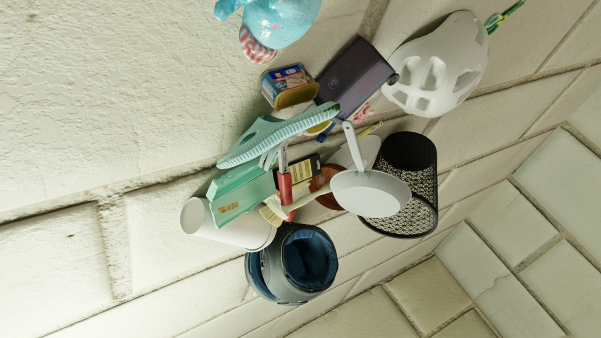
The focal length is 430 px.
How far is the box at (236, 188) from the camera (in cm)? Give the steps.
Edges: (209, 206), (272, 171)
True span across the view ≈ 16.0 cm
Span in pixels = √((272 − 209)² + (206 − 171)²) = 72 px
Distance = focal length × true span / span in pixels = 430 × 16.0 / 72 = 95.6 cm
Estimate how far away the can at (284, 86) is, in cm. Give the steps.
Edges: (261, 93), (312, 77)
True span across the view ≈ 10.0 cm
Span in pixels = √((312 − 261)² + (93 − 77)²) = 53 px
Distance = focal length × true span / span in pixels = 430 × 10.0 / 53 = 81.1 cm
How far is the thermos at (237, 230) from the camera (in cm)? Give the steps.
Edges: (180, 220), (276, 230)
True span across the view ≈ 22.9 cm
Span in pixels = √((276 − 180)² + (230 − 220)²) = 97 px
Distance = focal length × true span / span in pixels = 430 × 22.9 / 97 = 101.5 cm
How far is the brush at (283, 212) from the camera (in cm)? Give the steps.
Edges: (270, 223), (328, 184)
True span across the view ≈ 17.0 cm
Span in pixels = √((328 − 270)² + (223 − 184)²) = 70 px
Distance = focal length × true span / span in pixels = 430 × 17.0 / 70 = 104.4 cm
